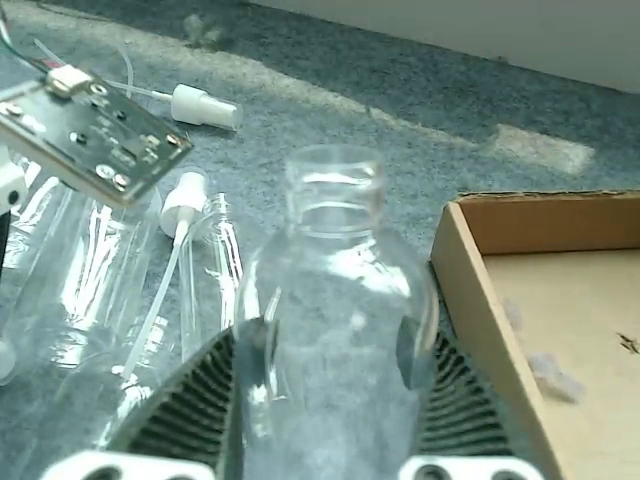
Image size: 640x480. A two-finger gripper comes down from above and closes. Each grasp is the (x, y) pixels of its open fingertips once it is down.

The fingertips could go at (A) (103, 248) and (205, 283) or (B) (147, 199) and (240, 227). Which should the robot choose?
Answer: B

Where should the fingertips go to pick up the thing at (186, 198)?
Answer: [[152, 210], [232, 220]]

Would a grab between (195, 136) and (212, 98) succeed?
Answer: Yes

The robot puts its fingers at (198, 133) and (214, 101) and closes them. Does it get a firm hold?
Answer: Yes

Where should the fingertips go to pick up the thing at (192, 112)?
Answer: [[199, 146], [215, 92]]

